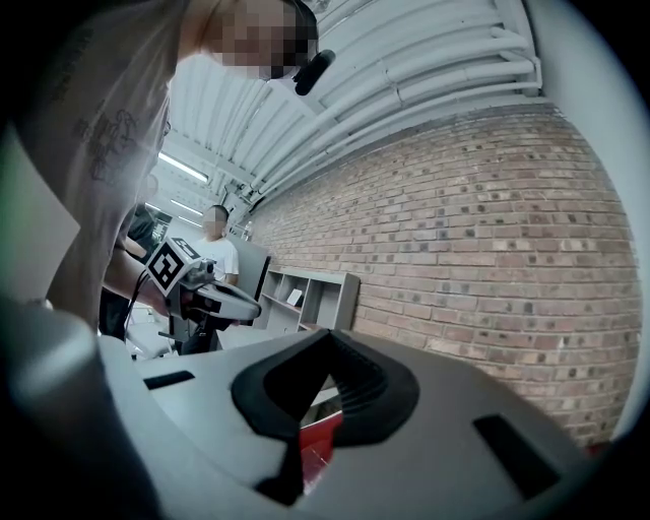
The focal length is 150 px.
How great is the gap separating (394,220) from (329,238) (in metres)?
0.495

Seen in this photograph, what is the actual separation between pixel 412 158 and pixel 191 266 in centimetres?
120.1

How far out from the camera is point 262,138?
1.711 meters

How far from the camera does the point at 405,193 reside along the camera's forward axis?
2.644 ft

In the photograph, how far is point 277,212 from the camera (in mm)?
2093

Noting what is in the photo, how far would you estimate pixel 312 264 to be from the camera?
46.12 inches

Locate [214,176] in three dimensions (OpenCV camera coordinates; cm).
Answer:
(-259.2, -178.9, 267.5)

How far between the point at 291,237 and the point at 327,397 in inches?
53.41

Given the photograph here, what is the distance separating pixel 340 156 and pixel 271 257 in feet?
4.503

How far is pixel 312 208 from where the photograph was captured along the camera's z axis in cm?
146.1

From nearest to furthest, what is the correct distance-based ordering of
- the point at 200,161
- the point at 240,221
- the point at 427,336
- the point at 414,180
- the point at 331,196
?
the point at 427,336 → the point at 414,180 → the point at 331,196 → the point at 200,161 → the point at 240,221

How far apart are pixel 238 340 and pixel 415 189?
1.496 m

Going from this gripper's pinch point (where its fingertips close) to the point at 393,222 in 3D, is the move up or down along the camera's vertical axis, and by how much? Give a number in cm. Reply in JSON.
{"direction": "up", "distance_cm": 24.1}

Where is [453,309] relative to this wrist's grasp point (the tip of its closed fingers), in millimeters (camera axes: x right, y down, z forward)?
(488, 155, 382)

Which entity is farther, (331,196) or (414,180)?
(331,196)

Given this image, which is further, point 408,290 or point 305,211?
point 305,211

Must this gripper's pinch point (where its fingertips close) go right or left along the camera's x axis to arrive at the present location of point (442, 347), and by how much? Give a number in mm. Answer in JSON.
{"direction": "right", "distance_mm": 441}

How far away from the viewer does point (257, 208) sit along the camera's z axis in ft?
10.476

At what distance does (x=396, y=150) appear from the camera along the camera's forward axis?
0.960m

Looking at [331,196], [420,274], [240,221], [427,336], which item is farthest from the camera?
[240,221]

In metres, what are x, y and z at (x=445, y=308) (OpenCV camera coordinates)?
(0.458, 0.208, 0.512)

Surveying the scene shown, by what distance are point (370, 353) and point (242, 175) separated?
129.44 inches

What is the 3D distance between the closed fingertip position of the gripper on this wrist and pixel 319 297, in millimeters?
876

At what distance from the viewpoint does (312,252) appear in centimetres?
122.2

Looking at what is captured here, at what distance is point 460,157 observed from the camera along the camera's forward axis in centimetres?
61.1

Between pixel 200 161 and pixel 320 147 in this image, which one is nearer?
pixel 320 147

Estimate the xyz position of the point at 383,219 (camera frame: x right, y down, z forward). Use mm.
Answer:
(308, -217, 862)
